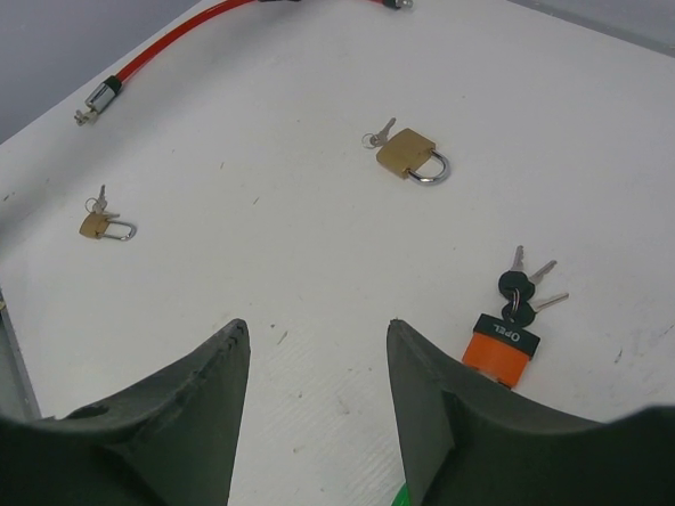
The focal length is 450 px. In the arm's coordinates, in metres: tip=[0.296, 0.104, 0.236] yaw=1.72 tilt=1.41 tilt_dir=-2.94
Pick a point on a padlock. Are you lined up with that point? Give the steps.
Padlock: pixel (406, 153)
Going straight down, the gripper lands at: (399, 441)
Error right in the picture ≈ 0.031 m
Error up in the picture ≈ 0.271 m
Picture right, in the arm's axes = (cos(yaw), sin(yaw)) = (cos(1.72), sin(1.72)) = (-0.149, 0.989)
Picture up, in the arm's axes = (-sin(yaw), cos(yaw)) = (-0.989, -0.149)
Move = error right * picture right + error up * picture up = 0.031 * (-0.149, 0.989) + 0.271 * (-0.989, -0.149) = (-0.273, -0.010) m
Goal = tip + move = (0.296, 0.104) + (-0.273, -0.010) = (0.023, 0.094) m
Length of the move = sqrt((-0.273)^2 + (-0.010)^2) = 0.273 m
Lined up (within 0.02 m)? 0.273 >= 0.02, so no
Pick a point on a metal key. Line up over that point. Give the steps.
Metal key: pixel (522, 318)
Going straight down, the gripper lands at: (399, 441)
Error right in the picture ≈ 0.104 m
Error up in the picture ≈ 0.086 m
Picture right, in the arm's axes = (cos(yaw), sin(yaw)) = (cos(1.72), sin(1.72)) = (-0.149, 0.989)
Picture up, in the arm's axes = (-sin(yaw), cos(yaw)) = (-0.989, -0.149)
Move = error right * picture right + error up * picture up = 0.104 * (-0.149, 0.989) + 0.086 * (-0.989, -0.149) = (-0.101, 0.090) m
Goal = tip + move = (0.296, 0.104) + (-0.101, 0.090) = (0.195, 0.194) m
Length of the move = sqrt((-0.101)^2 + 0.090^2) = 0.135 m
Already lined up (within 0.02 m)? 0.135 >= 0.02, so no
